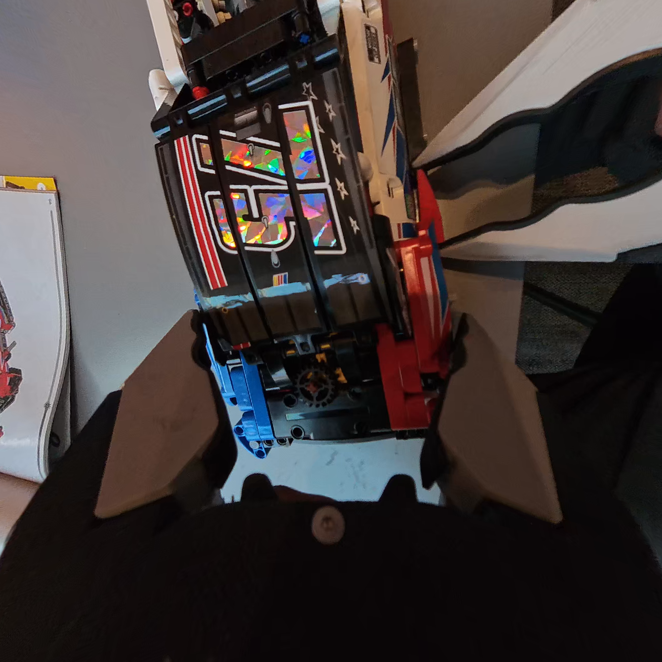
Query: What is the distance between the camera and the lego car at (x=272, y=222), in millimeters? Leave out the unit.
Result: 100
Query: Can you tell me which is farther away, the spot at (x=188, y=162) or the spot at (x=26, y=454)?
Result: spot at (x=26, y=454)
Query: How far is the spot at (x=564, y=466) from where the picture was taken, in millimeters? Leave out the unit.
Result: 63
Query: How far does the spot at (x=628, y=358) lie from the point of view of this shot, in millimeters? Leave out the unit.
Result: 282
Query: How far is the spot at (x=194, y=466) from the lego car at (x=272, y=222), in millimeters? Leave out the unit.
Result: 79
Query: I need the actual distance from the spot at (x=26, y=454) to the spot at (x=188, y=162), not the on-screen one. I need it in millimeters. Leave out the unit.
Result: 282
Query: Work out how far the spot at (x=43, y=411) is from the camera's viewpoint. I need it in millimeters. Leave out the unit.
Result: 223
